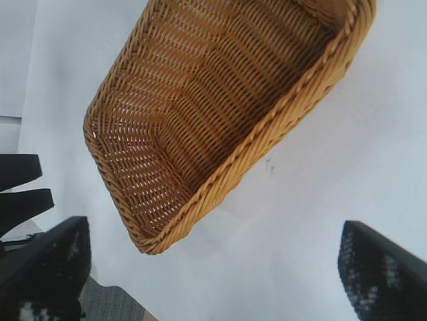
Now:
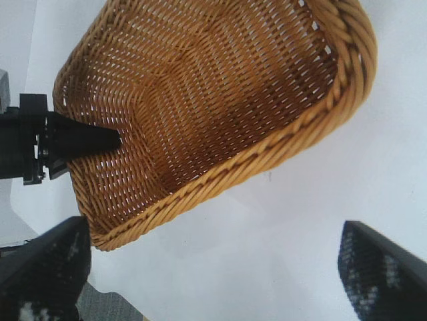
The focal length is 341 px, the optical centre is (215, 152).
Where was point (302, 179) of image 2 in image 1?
[305, 174]
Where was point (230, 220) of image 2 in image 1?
[232, 214]
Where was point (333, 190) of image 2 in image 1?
[336, 184]
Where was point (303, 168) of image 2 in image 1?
[305, 163]
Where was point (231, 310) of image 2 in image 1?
[233, 304]
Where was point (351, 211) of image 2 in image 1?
[354, 206]
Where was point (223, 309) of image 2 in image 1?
[224, 303]
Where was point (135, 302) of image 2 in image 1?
[137, 296]
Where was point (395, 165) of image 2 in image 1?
[399, 160]
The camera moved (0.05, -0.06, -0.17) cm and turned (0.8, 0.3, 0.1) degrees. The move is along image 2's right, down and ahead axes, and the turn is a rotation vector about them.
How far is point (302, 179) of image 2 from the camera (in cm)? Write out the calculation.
In image 1: (305, 174)
Lens distortion: small
Corrected for the turn = (305, 174) rotated by (-0.8, -0.3, -0.1) degrees = (303, 179)
Parallax in x = 303 - 302 = 1 px, too small to triangulate
Depth by eye ≈ 31.0 cm
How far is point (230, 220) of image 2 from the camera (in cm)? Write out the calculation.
In image 1: (232, 214)
Lens distortion: small
Corrected for the turn = (232, 214) rotated by (-0.8, -0.3, -0.1) degrees = (230, 219)
Parallax in y = 219 - 220 = -1 px, too small to triangulate
Depth by eye ≈ 35.6 cm
